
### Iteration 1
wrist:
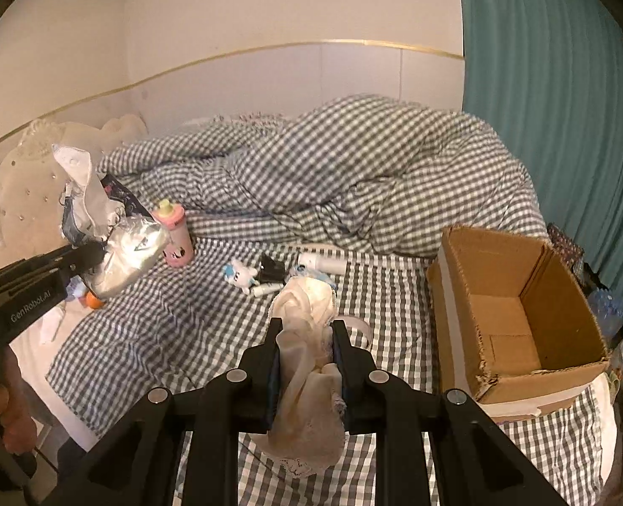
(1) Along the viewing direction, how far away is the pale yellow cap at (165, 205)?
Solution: It's roughly 50.8 centimetres from the lens.

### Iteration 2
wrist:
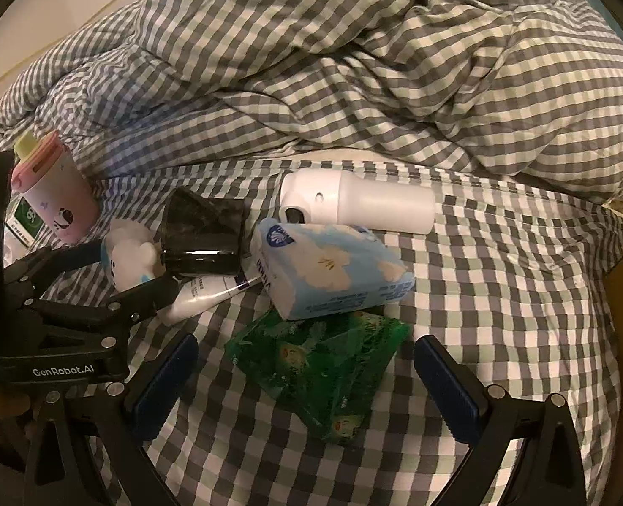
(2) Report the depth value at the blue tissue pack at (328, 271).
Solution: Maybe 10.6 centimetres.
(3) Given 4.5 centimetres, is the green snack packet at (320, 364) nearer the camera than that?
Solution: No
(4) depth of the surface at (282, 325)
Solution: Approximately 11.8 centimetres.

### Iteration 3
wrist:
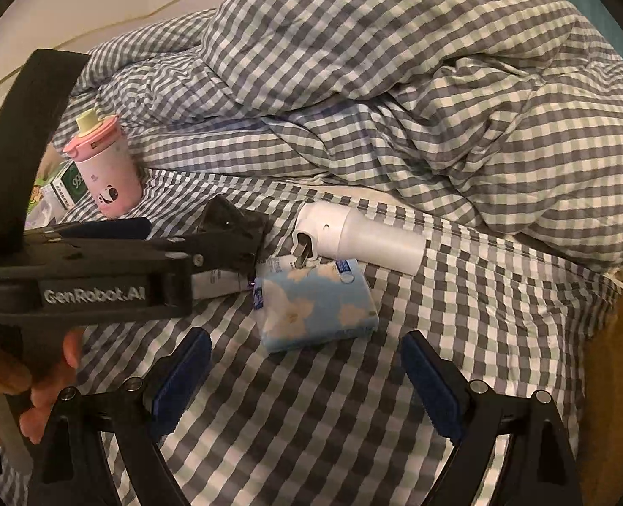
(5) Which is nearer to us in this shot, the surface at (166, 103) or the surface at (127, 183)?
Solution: The surface at (166, 103).
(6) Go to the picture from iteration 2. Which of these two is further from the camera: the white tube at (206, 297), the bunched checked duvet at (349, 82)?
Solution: Looks like the bunched checked duvet.

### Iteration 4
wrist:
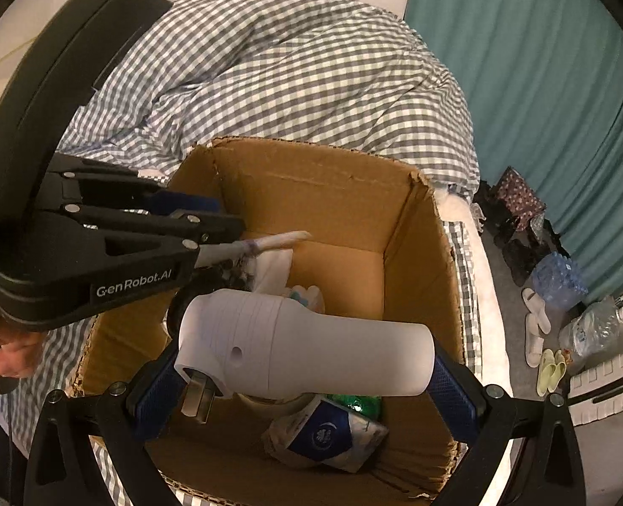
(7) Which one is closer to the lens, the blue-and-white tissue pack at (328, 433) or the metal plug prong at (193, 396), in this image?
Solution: The metal plug prong is the nearer one.

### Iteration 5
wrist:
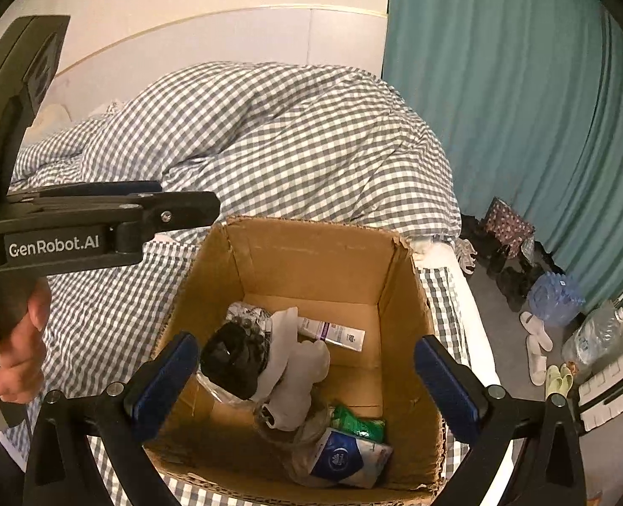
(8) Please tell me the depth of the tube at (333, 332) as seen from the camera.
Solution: 34.0 centimetres or so.

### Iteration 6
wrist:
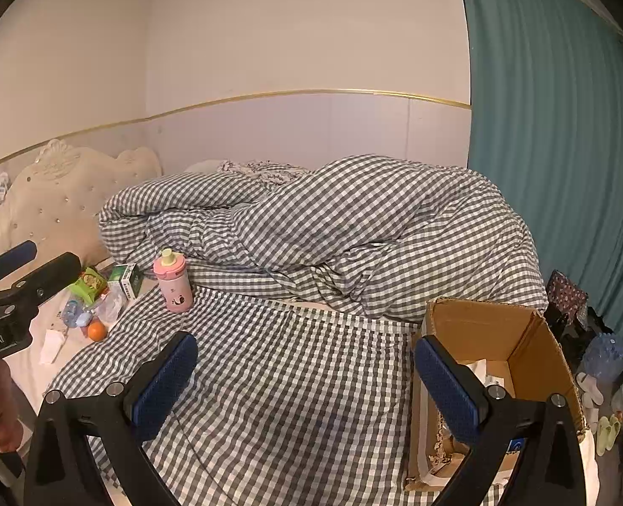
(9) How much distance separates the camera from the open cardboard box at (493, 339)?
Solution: Estimated at 38.4 centimetres.
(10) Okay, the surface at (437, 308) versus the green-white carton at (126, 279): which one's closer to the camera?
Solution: The surface at (437, 308) is in front.
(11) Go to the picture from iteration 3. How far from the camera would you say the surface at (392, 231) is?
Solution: The camera is 18.4 centimetres from the surface at (392, 231).
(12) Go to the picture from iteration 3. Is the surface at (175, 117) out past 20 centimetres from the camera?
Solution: Yes
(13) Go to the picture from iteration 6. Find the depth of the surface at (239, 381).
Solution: That's 42.1 centimetres.
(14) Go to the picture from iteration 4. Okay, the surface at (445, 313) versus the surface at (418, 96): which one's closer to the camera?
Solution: The surface at (445, 313) is closer to the camera.
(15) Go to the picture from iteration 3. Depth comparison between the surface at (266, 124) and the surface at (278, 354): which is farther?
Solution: That's the surface at (266, 124).
